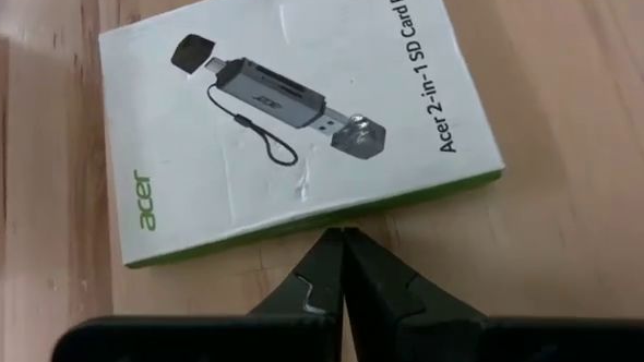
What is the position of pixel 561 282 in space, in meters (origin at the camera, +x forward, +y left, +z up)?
(0.102, -0.069, -0.030)

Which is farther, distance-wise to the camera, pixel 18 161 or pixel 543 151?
pixel 18 161

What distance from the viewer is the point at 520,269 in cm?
10.4

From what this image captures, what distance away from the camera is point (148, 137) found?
109 millimetres

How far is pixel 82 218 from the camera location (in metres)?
0.129

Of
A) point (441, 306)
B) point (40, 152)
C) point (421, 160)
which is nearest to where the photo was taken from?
point (441, 306)

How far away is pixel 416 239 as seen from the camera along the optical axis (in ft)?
0.362

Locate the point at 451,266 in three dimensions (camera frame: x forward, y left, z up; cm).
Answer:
(10.7, -3.9, -2.6)

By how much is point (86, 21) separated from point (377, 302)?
0.165 meters

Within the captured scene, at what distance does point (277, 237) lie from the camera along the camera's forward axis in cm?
11.4

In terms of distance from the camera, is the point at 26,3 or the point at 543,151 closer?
the point at 543,151

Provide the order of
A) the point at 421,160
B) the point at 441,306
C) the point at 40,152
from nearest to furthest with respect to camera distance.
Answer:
1. the point at 441,306
2. the point at 421,160
3. the point at 40,152

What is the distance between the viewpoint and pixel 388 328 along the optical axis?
63 millimetres

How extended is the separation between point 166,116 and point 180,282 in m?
0.055

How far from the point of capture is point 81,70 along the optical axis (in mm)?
143

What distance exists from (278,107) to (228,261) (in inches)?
2.11

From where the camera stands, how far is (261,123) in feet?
0.338

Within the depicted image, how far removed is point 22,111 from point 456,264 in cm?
17.6

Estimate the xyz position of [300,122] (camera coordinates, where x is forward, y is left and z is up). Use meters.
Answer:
(0.102, 0.006, 0.017)

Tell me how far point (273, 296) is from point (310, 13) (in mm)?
85

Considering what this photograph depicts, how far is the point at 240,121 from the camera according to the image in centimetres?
10.4

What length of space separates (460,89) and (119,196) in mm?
106

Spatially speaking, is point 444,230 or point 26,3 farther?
point 26,3
